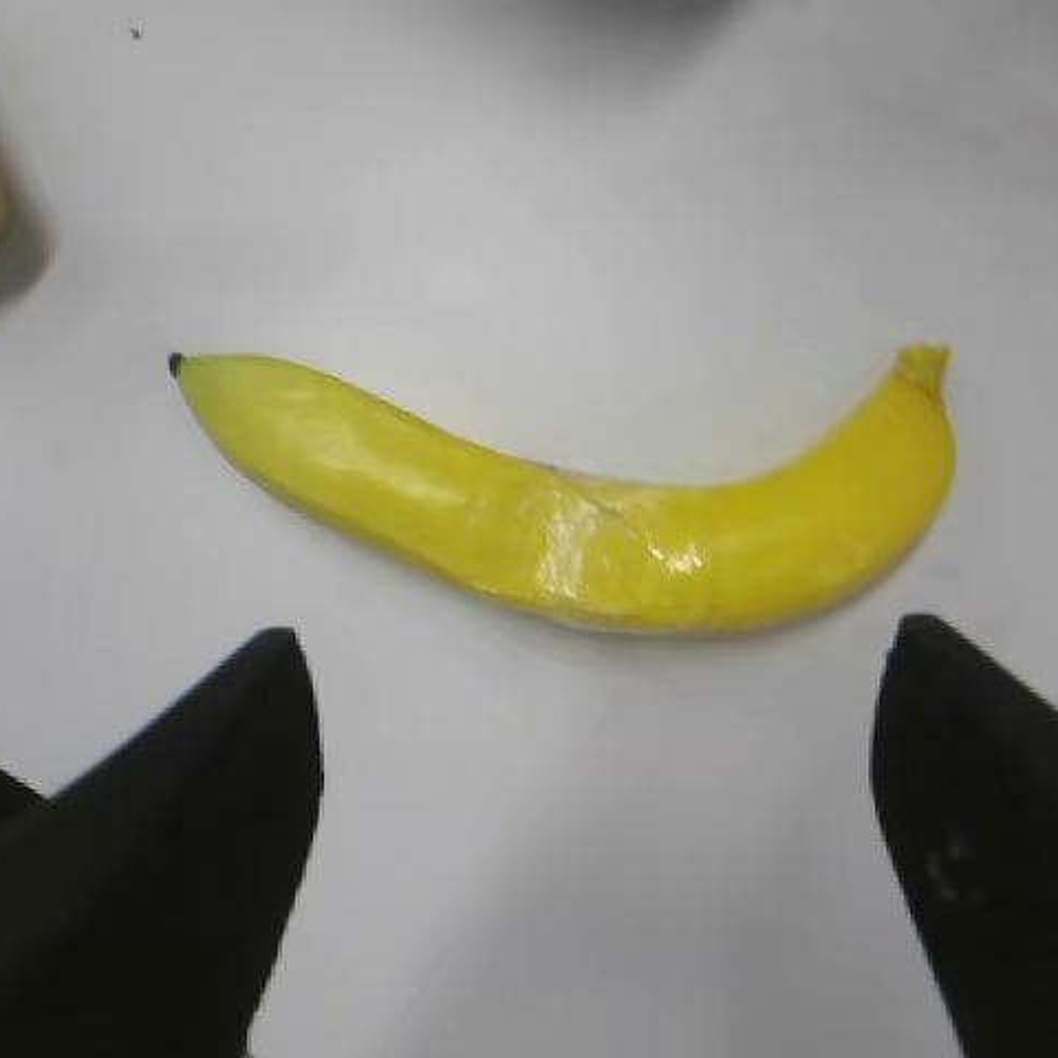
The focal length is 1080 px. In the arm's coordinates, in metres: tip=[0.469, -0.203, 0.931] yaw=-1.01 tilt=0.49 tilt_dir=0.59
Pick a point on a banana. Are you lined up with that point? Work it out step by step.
Banana: pixel (585, 497)
Spot straight below the gripper: (599, 637)
Offset right in the picture ≈ -0.003 m
Offset up in the picture ≈ 0.031 m
Picture right, in the arm's axes = (cos(yaw), sin(yaw)) = (cos(-1.01), sin(-1.01)) = (0.532, -0.847)
Picture up, in the arm's axes = (-sin(yaw), cos(yaw)) = (0.847, 0.532)
Move = offset right · picture right + offset up · picture up = -0.003 · (0.532, -0.847) + 0.031 · (0.847, 0.532) = (0.025, 0.019) m
Target = tip + move = (0.469, -0.203) + (0.025, 0.019) = (0.494, -0.184) m
Distance to move = √(0.025² + 0.019²) = 0.031 m
Lined up (within 0.02 m)? 0.031 ≥ 0.02, so no
